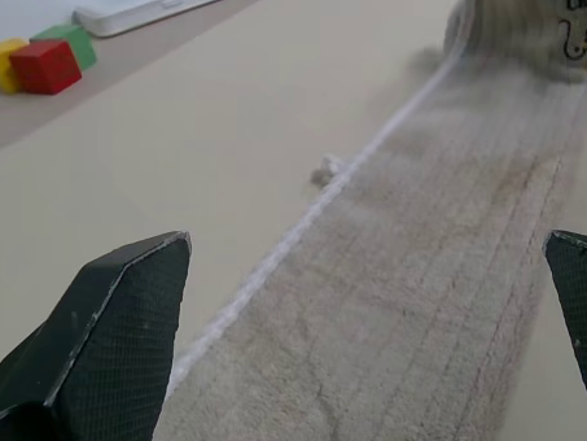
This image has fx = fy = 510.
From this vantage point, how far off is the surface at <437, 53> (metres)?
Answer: Around 0.41 m.
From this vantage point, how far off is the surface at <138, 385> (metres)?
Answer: Around 0.08 m.
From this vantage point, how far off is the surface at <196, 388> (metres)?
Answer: Around 0.19 m.
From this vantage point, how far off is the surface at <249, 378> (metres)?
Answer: Around 0.19 m.
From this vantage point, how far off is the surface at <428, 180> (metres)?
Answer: Around 0.27 m.
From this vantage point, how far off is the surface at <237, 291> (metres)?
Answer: Around 0.23 m.
